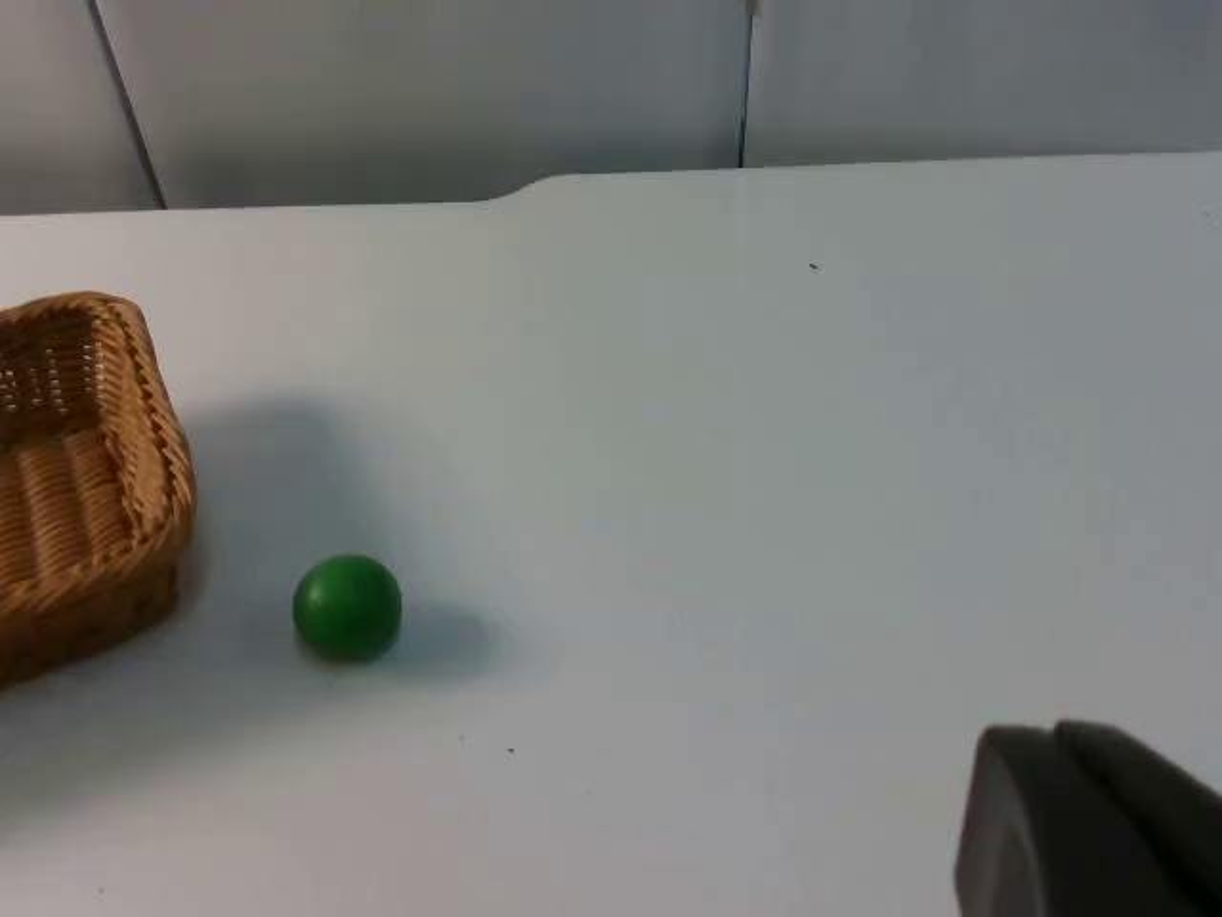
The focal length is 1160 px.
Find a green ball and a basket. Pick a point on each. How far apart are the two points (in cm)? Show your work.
Green ball: pixel (350, 600), depth ≈ 46.7 cm
Basket: pixel (96, 459), depth ≈ 56.0 cm
Offset in the image plane ≈ 15.3 cm
Depth offset = 56.0 - 46.7 = 9.3 cm
Distance = √(offset in the image plane² + depth offset²) = √(15.3² + 9.3²) = 17.9 cm
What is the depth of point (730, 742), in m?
0.452
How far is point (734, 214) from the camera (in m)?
0.722
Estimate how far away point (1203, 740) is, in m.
0.446
